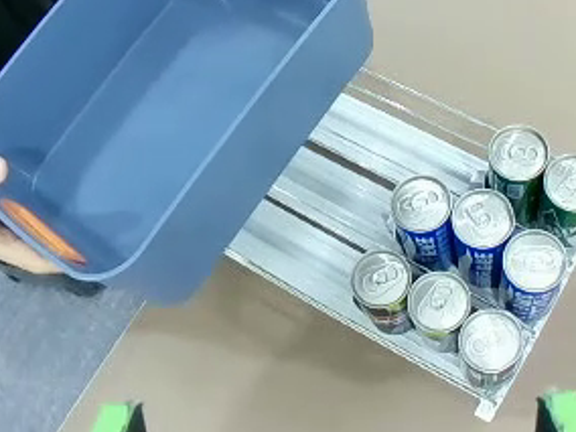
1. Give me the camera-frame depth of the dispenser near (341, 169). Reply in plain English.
Looks like 772 millimetres.
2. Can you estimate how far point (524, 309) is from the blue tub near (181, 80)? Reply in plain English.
My estimate is 351 millimetres.
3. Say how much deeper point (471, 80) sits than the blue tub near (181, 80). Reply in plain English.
by 196 millimetres
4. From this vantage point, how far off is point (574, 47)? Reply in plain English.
755 millimetres from the camera.
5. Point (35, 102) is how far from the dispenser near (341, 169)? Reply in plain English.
Roughly 342 millimetres in a straight line.
